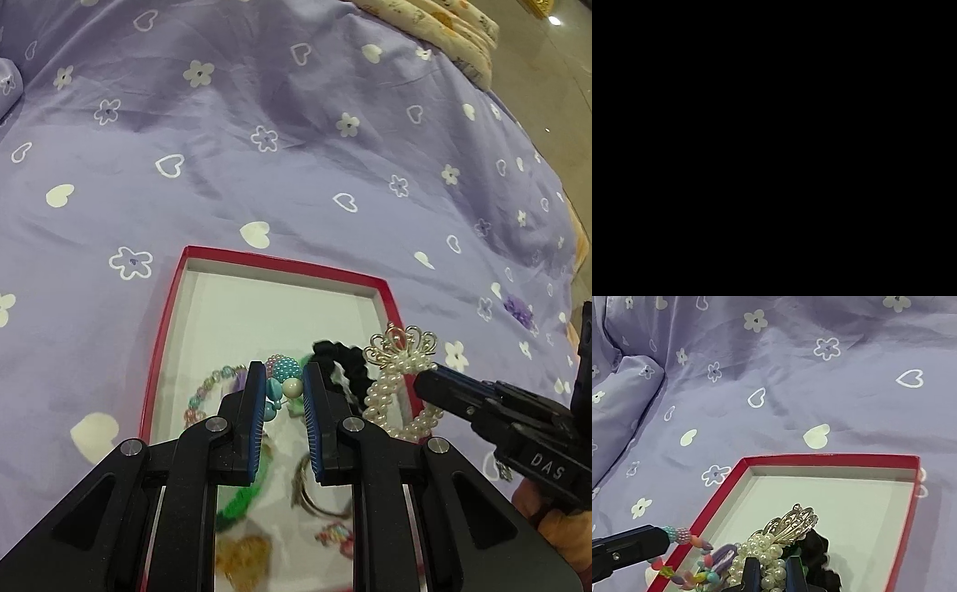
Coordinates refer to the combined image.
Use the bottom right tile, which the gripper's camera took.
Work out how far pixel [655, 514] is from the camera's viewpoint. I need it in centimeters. About 35.4 cm
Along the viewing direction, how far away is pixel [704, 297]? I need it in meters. About 0.474 m
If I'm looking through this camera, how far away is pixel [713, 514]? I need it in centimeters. About 29.4 cm
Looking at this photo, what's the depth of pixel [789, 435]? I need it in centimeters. About 36.5 cm
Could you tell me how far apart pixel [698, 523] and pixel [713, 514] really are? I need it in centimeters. About 2.2 cm
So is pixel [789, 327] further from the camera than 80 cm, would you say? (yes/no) No
